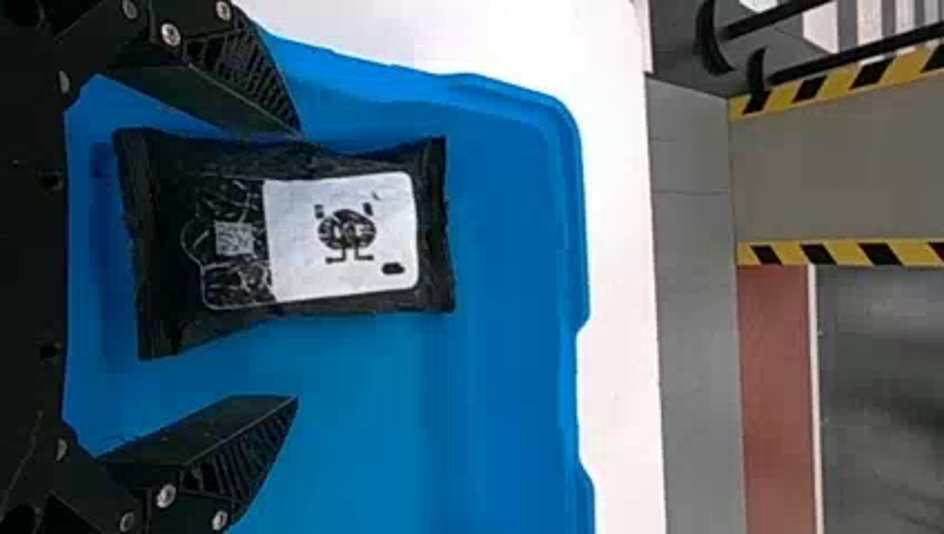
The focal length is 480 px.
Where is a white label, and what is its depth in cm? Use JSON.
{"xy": [339, 219], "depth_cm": 21.2}
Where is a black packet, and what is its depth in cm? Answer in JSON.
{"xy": [277, 232], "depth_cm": 19.9}
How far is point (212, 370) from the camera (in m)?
0.219
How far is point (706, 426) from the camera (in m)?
1.952
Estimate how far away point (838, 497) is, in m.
2.969
